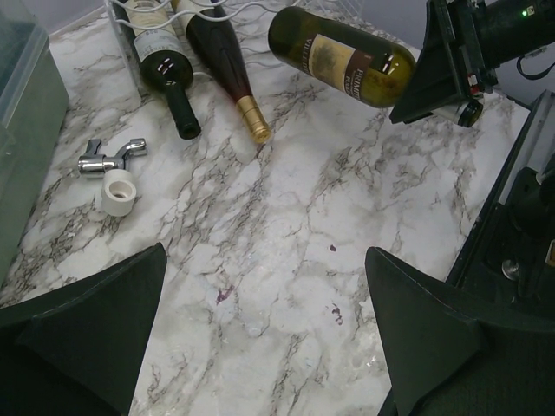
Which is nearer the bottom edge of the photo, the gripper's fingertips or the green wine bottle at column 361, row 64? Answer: The gripper's fingertips
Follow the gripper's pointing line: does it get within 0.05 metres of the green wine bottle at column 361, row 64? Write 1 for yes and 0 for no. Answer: 0
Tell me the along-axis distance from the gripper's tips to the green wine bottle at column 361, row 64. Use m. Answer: 0.295 metres
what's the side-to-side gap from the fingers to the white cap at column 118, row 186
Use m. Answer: Left: 0.181 metres
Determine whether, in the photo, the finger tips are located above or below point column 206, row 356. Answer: Above
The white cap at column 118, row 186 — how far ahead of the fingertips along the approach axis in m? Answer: 0.194 metres
